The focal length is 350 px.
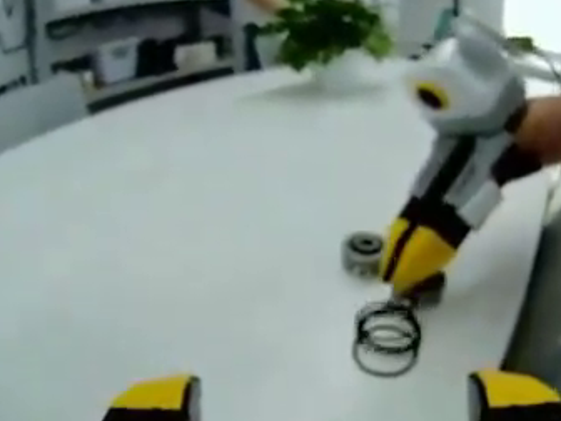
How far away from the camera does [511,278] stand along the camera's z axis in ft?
0.859

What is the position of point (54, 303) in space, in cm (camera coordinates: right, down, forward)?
(-21.9, 8.5, 28.2)

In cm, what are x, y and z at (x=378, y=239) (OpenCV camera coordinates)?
(8.3, 2.5, 29.5)

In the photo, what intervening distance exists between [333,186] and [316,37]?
1.888 feet

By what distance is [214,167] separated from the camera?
52.3cm

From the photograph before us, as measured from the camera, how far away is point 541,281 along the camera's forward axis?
10.95 inches

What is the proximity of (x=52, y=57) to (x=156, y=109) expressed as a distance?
1811 millimetres

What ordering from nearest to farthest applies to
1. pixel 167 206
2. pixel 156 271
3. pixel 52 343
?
1. pixel 52 343
2. pixel 156 271
3. pixel 167 206

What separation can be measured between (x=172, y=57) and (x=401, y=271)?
8.062 feet

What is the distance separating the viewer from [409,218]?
259 mm

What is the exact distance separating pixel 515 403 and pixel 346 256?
0.217 meters

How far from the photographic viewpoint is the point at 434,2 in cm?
407.2

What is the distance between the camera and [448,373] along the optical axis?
0.642 ft

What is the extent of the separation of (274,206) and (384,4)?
4459 mm

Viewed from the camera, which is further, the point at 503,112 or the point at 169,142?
the point at 169,142

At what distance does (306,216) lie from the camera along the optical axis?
0.383m

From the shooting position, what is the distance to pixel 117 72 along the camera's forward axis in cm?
208.1

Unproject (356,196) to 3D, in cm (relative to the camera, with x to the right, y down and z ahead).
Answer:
(8.9, -1.7, 41.3)

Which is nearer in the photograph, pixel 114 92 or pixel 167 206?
pixel 167 206

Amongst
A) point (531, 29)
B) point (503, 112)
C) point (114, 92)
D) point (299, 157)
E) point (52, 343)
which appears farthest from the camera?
point (531, 29)

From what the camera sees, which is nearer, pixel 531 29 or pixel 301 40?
pixel 301 40

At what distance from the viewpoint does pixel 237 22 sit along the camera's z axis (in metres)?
2.287

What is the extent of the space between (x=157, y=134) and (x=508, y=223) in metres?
0.661
